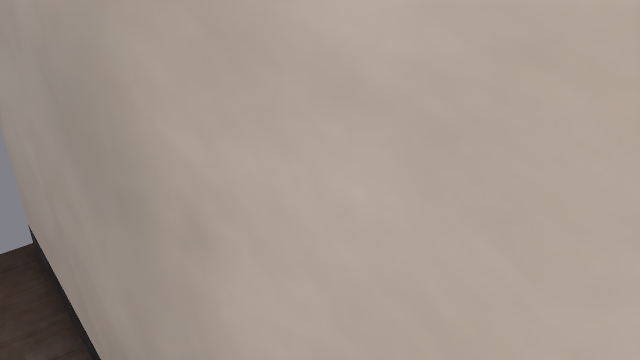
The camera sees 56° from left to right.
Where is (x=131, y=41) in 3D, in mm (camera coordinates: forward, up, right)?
(614, 142, -193)

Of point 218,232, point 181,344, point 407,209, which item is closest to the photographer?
point 407,209

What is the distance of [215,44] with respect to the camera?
46.3 cm

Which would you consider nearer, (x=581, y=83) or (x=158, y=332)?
(x=581, y=83)

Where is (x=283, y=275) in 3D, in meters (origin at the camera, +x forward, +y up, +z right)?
(0.493, -0.079, -0.030)

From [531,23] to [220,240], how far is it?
410 mm

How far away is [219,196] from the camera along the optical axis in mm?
552

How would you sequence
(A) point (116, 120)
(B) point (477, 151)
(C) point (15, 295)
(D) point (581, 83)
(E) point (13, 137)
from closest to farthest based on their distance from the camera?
(D) point (581, 83), (B) point (477, 151), (A) point (116, 120), (E) point (13, 137), (C) point (15, 295)

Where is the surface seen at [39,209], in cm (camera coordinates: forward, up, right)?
(158.5, -7.8, -74.3)

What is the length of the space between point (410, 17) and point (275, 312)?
32.2 cm

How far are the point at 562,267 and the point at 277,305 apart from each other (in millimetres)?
306

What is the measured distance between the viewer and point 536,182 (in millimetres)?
258

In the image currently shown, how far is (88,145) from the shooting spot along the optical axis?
909 millimetres

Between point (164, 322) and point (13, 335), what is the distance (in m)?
1.10

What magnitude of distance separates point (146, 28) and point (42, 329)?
4.782ft

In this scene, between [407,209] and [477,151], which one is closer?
[477,151]

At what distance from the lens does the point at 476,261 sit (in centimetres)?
30.4

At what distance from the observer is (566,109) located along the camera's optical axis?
0.774 feet

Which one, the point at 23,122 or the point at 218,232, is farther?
the point at 23,122

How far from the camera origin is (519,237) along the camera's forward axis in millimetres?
276

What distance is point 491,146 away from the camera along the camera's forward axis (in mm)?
272

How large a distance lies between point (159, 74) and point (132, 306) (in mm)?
561

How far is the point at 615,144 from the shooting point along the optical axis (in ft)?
0.73
